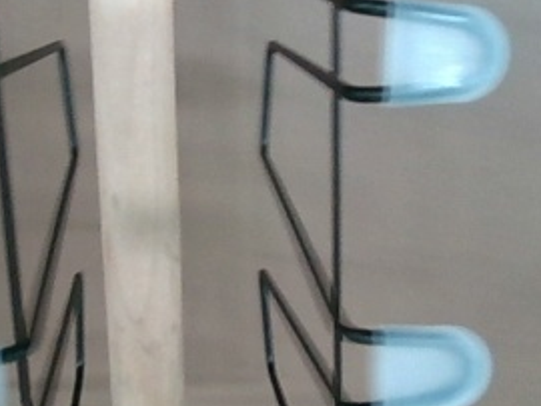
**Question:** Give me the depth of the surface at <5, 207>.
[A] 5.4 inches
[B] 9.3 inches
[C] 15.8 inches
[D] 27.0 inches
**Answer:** C

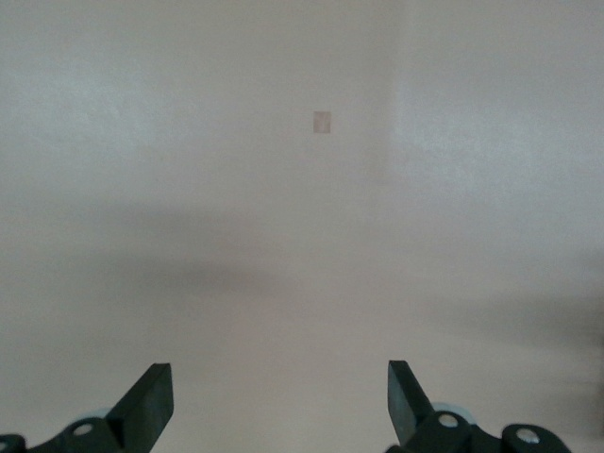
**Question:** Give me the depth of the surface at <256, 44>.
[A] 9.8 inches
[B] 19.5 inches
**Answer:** B

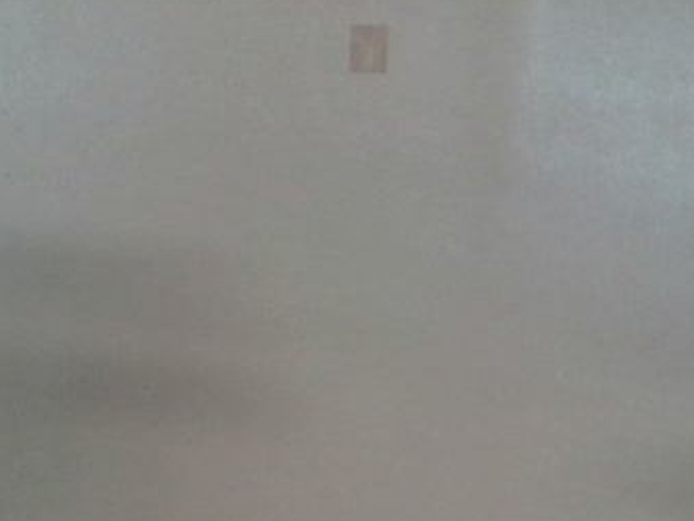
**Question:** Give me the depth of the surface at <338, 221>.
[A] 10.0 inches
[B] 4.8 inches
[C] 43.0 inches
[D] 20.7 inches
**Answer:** D

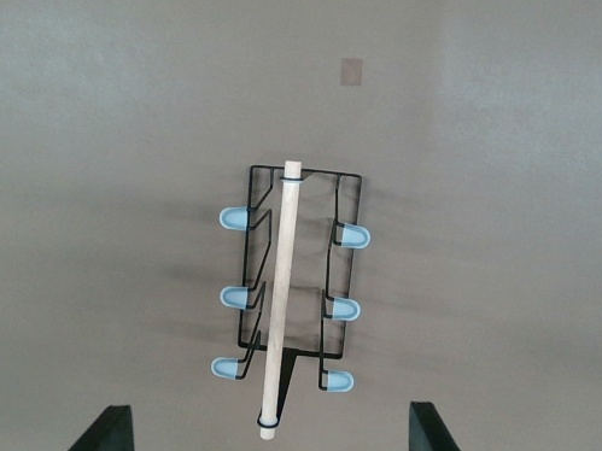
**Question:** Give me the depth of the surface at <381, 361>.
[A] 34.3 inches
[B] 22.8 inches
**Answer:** B

